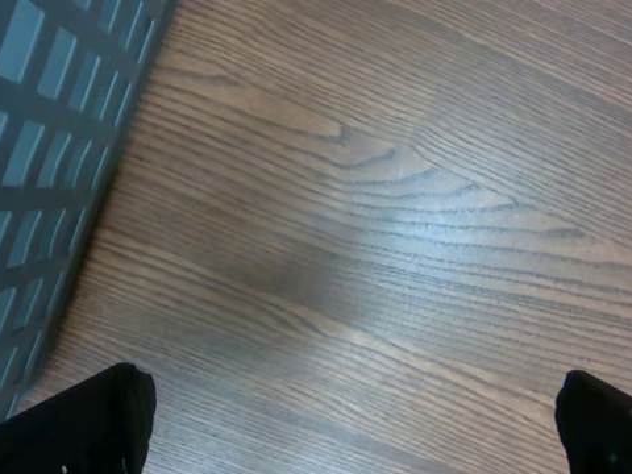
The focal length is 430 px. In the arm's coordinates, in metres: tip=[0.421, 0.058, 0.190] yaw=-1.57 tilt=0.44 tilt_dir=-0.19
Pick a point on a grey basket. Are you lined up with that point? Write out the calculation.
Grey basket: at (41, 61)
Where the gripper would land: (323, 279)
Offset right in the picture ≈ -0.105 m
Offset up in the picture ≈ 0.093 m
Picture right, in the arm's axes = (cos(yaw), sin(yaw)) = (cos(-1.57), sin(-1.57)) = (0.001, -1.000)
Picture up, in the arm's axes = (-sin(yaw), cos(yaw)) = (1.000, 0.001)
Move = offset right * picture right + offset up * picture up = -0.105 * (0.001, -1.000) + 0.093 * (1.000, 0.001) = (0.093, 0.105) m
New position = tip + move = (0.421, 0.058) + (0.093, 0.105) = (0.514, 0.163) m
Length of the move = sqrt(0.093^2 + 0.105^2) = 0.140 m
Lined up (within 0.02 m)? 0.140 >= 0.02, so no
